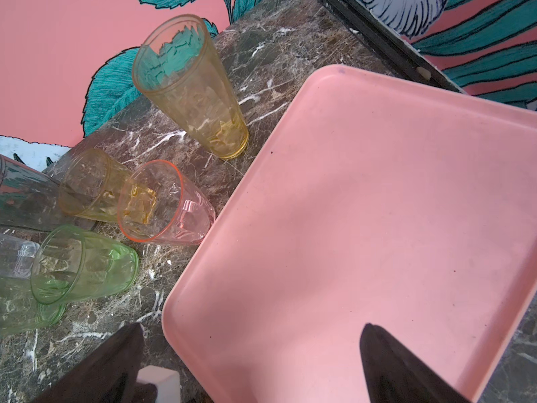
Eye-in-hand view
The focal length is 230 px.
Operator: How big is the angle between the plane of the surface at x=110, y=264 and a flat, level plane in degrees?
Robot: 82 degrees
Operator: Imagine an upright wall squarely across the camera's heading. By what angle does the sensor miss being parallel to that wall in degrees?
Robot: 66 degrees
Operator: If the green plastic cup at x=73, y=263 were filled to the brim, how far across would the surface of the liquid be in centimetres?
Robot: 7.8cm
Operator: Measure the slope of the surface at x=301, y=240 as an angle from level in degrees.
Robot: 1 degree
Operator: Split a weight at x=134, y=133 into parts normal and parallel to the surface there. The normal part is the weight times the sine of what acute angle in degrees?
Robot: 90 degrees
